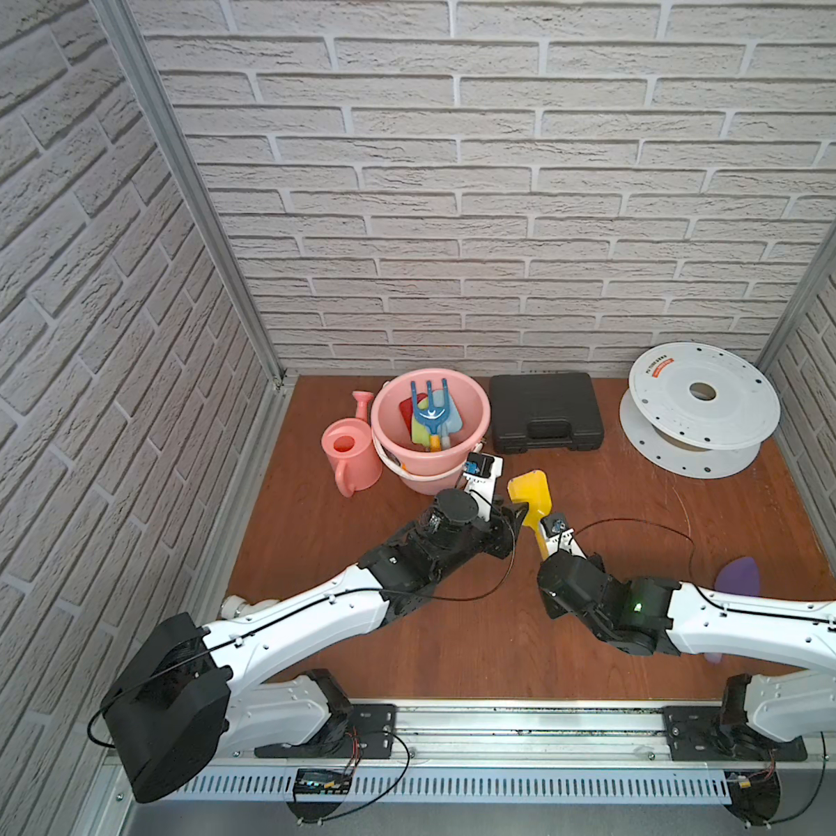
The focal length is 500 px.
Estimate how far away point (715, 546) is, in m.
0.955
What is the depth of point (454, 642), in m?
0.843
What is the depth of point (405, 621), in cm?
86.5
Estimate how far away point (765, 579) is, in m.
0.909
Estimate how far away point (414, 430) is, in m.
0.992
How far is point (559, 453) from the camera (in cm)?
108.0
